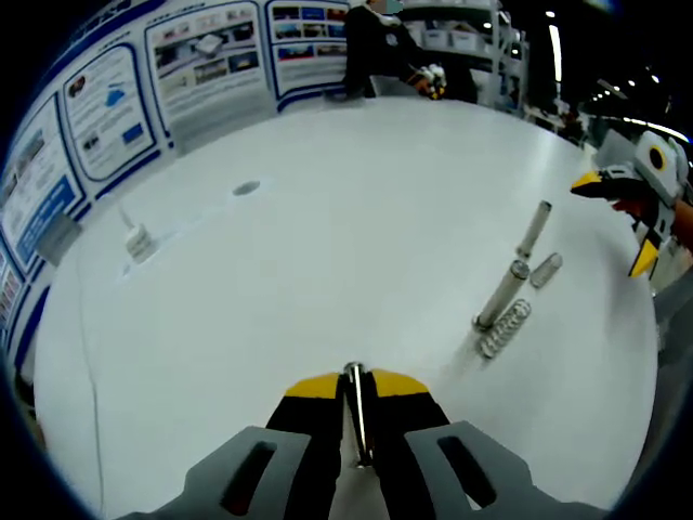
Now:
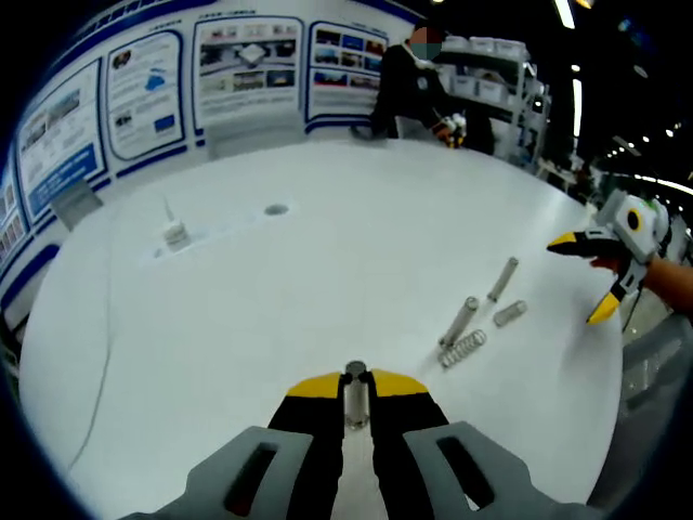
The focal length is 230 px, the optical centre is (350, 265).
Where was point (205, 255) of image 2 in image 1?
[172, 258]
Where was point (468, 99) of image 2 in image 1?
[442, 51]
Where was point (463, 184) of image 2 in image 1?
[456, 131]
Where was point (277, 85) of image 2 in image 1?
[241, 68]
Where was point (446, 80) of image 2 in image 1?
[417, 35]
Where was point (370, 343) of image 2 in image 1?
[383, 341]
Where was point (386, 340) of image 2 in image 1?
[403, 332]
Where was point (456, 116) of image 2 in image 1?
[433, 66]
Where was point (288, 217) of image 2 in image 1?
[261, 193]
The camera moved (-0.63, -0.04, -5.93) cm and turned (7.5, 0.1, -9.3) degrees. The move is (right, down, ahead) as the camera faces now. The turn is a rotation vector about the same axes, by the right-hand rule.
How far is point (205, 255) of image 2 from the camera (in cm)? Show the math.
Match in image 1: (172, 258)
Lens distortion: too large to triangulate
Estimated depth ~ 26.5 cm
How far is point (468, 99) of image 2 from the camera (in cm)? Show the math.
Match in image 1: (442, 51)
Lens distortion: too large to triangulate
Estimated depth ~ 170.2 cm
